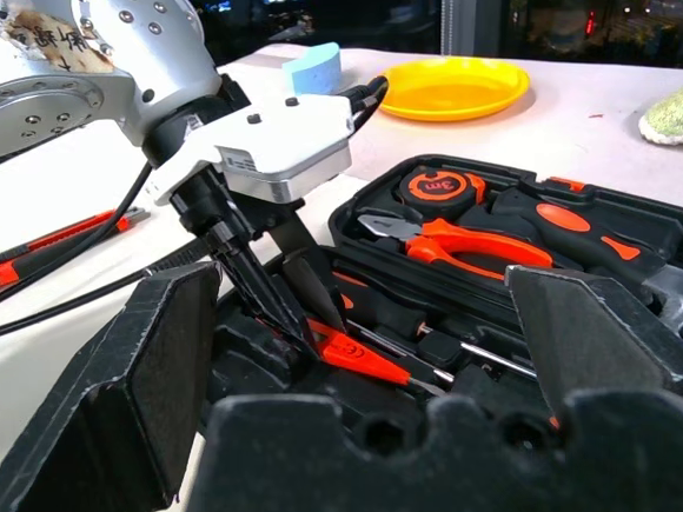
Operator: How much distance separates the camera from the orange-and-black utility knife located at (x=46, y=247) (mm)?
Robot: 368 mm
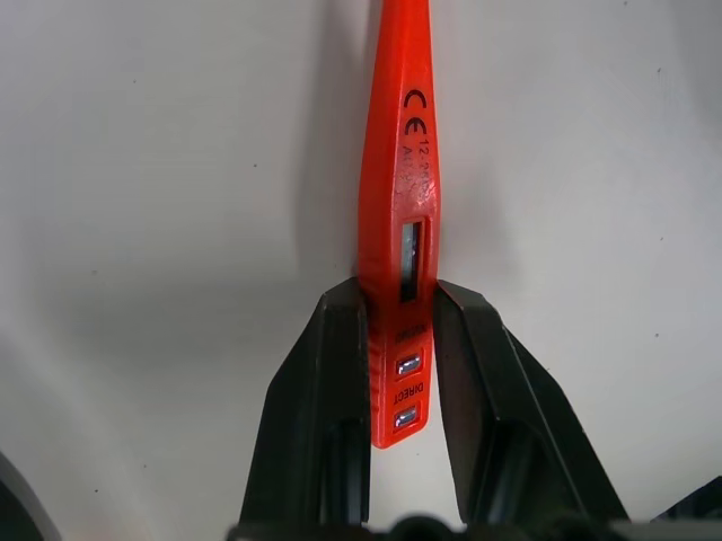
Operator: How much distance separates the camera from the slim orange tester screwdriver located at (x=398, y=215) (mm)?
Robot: 85 mm
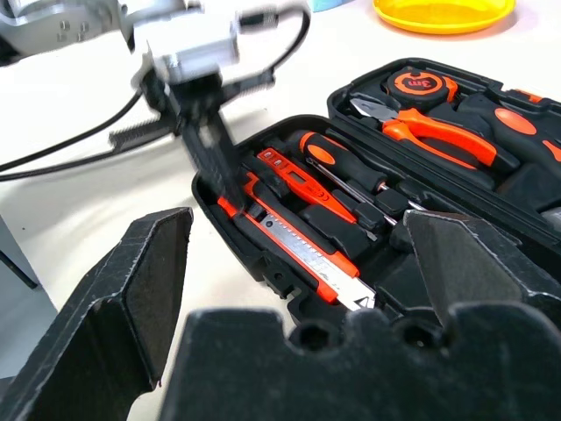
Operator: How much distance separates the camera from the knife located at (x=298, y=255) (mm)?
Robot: 221 mm
